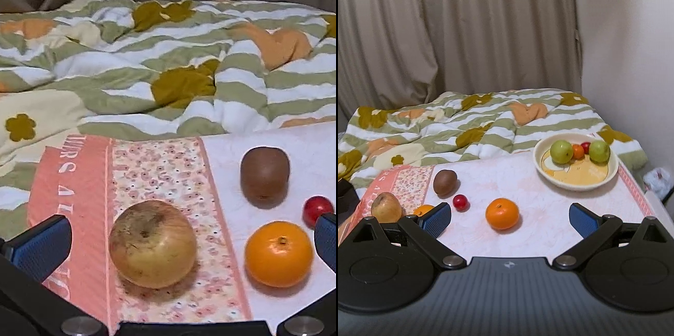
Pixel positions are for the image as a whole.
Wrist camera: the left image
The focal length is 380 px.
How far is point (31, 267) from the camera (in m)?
0.108
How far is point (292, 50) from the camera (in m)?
1.050
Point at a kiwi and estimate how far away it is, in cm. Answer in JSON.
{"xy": [264, 173], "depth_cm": 37.5}
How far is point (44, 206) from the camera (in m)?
0.352
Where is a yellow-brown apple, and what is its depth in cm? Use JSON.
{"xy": [154, 244], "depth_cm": 27.5}
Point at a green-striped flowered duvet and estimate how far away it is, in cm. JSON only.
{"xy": [102, 78], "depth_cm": 89.8}
